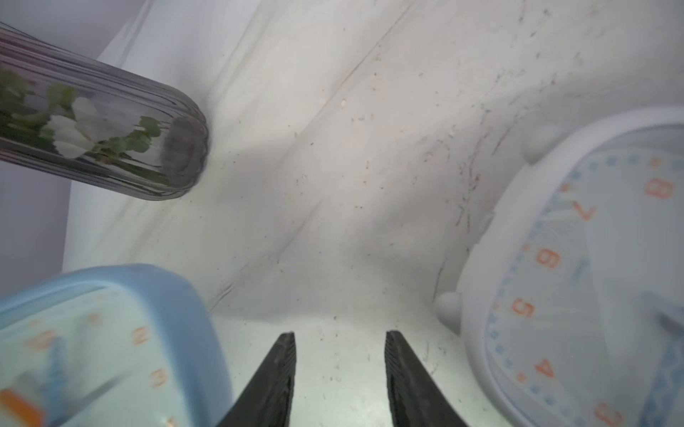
the spot at pixel [596, 88] vs the spot at pixel [157, 88], which is further away
Answer in a sentence. -> Measured from the camera, the farther of the spot at pixel [596, 88] and the spot at pixel [157, 88] is the spot at pixel [157, 88].
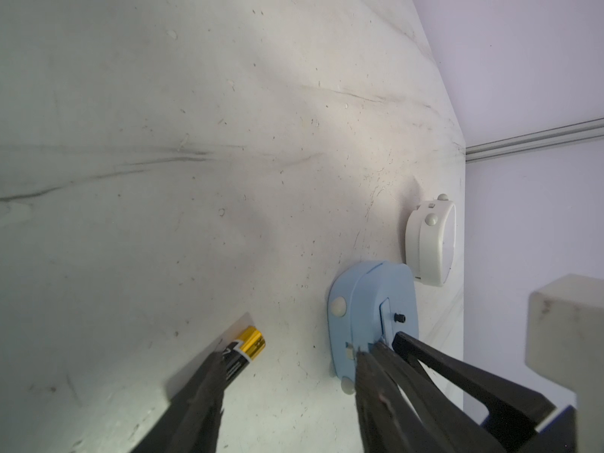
the spot at pixel [169, 163] vs the spot at pixel [450, 102], which is further away
Answer in a sentence. -> Measured from the camera, the farther of the spot at pixel [169, 163] and the spot at pixel [450, 102] is the spot at pixel [450, 102].
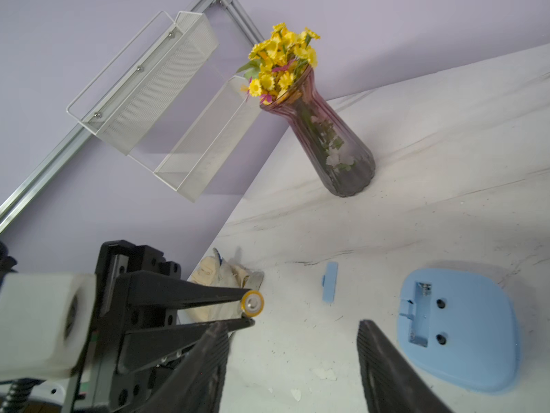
the spot at pixel [541, 340] vs the spot at pixel [367, 220], which is further away
Answer in a sentence. -> Measured from the camera, the farther of the spot at pixel [541, 340] and the spot at pixel [367, 220] is the spot at pixel [367, 220].
